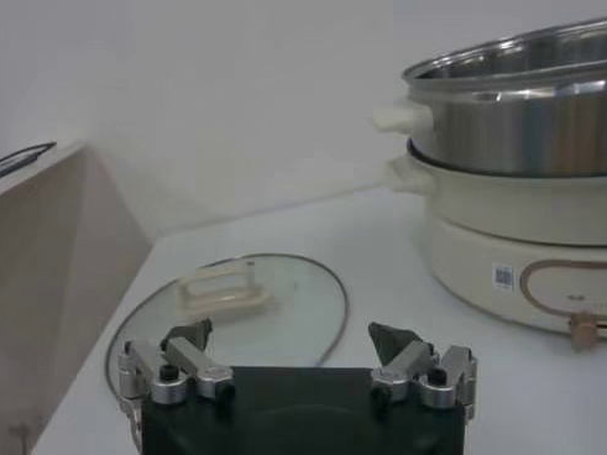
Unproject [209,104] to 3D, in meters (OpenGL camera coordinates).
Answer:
(-0.160, 0.208, -0.679)

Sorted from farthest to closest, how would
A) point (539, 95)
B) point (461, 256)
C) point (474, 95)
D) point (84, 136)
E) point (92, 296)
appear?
point (92, 296), point (84, 136), point (461, 256), point (474, 95), point (539, 95)

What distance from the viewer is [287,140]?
2.324 ft

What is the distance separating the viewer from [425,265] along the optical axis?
0.50m

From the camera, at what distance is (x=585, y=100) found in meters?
0.26

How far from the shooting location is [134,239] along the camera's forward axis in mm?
781

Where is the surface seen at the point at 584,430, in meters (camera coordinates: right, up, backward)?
(0.190, -0.138, -0.287)

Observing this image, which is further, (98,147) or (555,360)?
(98,147)

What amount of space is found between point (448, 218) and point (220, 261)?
0.35 m

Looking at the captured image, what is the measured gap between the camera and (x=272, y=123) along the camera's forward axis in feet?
2.28

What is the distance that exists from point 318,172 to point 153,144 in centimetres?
29.7

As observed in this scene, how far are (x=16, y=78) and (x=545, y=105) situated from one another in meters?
0.76

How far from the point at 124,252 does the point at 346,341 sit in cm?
56.0

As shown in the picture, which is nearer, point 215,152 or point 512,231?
point 512,231

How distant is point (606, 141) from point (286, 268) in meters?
0.37

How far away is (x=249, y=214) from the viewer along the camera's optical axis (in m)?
0.76

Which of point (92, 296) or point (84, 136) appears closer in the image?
point (84, 136)

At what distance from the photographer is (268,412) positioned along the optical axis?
0.441 ft

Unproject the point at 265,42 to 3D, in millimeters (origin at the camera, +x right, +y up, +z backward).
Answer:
(-61, 292, -641)

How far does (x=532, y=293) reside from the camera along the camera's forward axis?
0.35m

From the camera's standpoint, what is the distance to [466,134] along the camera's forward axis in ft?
1.05

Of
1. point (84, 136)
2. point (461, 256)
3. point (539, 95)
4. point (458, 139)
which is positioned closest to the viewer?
point (539, 95)

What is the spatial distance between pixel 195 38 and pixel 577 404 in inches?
25.75
